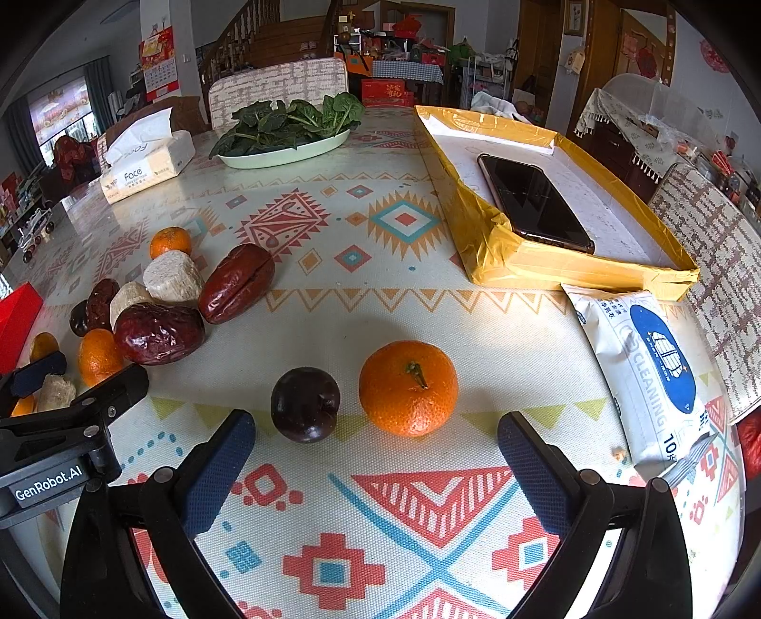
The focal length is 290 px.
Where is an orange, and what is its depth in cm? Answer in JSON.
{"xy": [408, 381], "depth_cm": 9.3}
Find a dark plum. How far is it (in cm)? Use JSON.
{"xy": [305, 396], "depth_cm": 9.9}
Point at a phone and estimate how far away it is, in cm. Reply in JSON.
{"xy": [535, 207], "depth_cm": 19.5}
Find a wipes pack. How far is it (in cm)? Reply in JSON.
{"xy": [622, 325], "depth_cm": 11.3}
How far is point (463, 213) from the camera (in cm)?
15.4
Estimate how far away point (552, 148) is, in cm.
32.1
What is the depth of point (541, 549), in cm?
7.7
